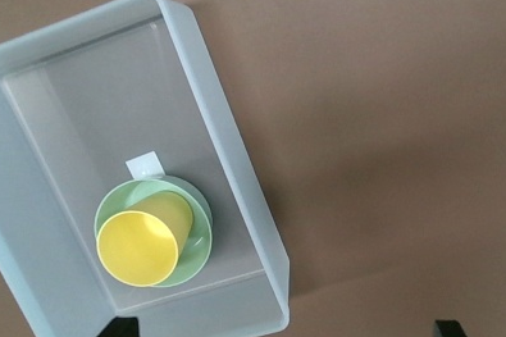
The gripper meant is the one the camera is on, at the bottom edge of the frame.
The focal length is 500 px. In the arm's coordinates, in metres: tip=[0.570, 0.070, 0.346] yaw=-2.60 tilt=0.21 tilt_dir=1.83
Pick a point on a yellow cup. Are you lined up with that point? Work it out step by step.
Yellow cup: pixel (141, 242)
Where the gripper would land: (330, 102)
Error right in the picture ~ -0.172 m
Error up in the picture ~ -0.110 m
Picture right, in the arm's axes = (cos(yaw), sin(yaw)) = (cos(-2.60), sin(-2.60)) = (-0.857, -0.516)
Picture up, in the arm's axes = (-sin(yaw), cos(yaw)) = (0.516, -0.857)
Move = error right * picture right + error up * picture up = -0.172 * (-0.857, -0.516) + (-0.110) * (0.516, -0.857) = (0.091, 0.183) m
New position = tip + move = (0.570, 0.070) + (0.091, 0.183) = (0.661, 0.253) m
Length of the move = sqrt(0.091**2 + 0.183**2) = 0.204 m
Lined up (within 0.02 m)? 0.204 >= 0.02, so no
